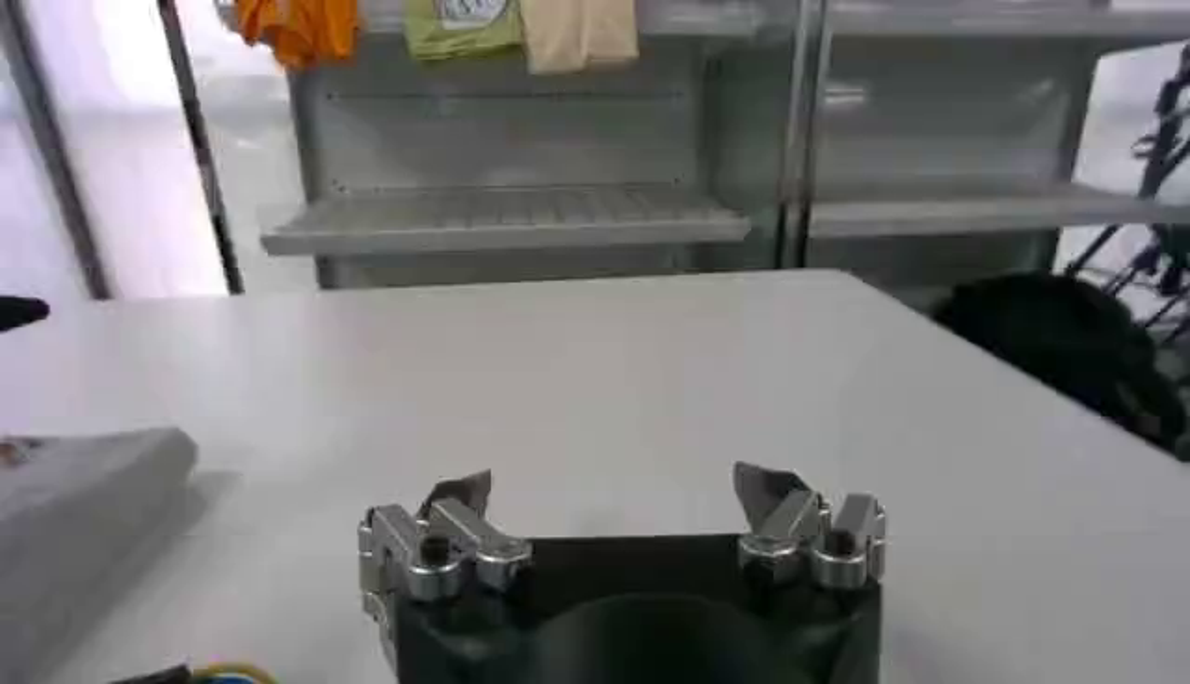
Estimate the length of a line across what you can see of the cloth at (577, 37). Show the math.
True size ≈ 18.8 cm
Edge pixels: (525, 37), (636, 37)
Size in the image = 636 - 525 = 111 px
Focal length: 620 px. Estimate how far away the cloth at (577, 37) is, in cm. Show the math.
Distance from the camera = focal length · true size / size in the image = 620 · 18.8 / 111 = 105.0 cm
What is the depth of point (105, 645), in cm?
22.6
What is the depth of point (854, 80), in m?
1.45
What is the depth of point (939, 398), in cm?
40.0
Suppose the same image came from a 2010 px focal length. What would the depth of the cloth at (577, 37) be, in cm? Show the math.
Distance from the camera = focal length · true size / size in the image = 2010 · 18.8 / 111 = 340.4 cm
